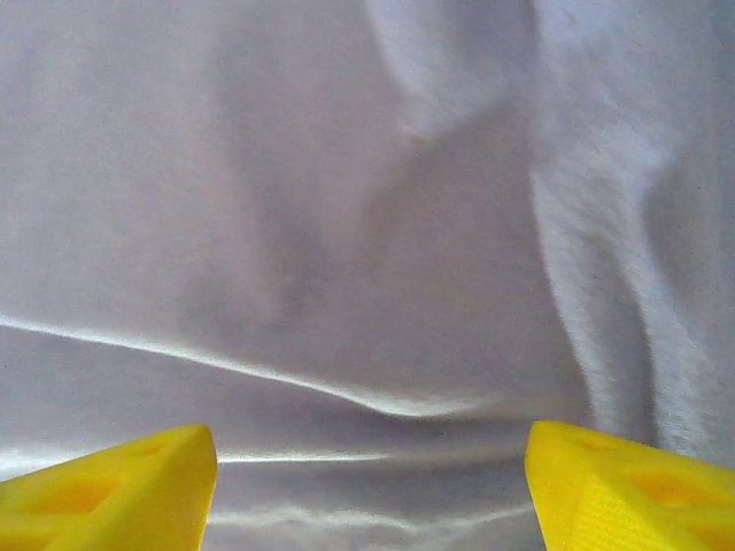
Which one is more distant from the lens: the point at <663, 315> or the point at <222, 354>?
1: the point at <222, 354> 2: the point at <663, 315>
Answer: 1
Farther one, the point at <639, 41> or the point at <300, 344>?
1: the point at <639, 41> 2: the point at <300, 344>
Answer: 2
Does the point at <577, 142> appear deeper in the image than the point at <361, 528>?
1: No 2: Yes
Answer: 1
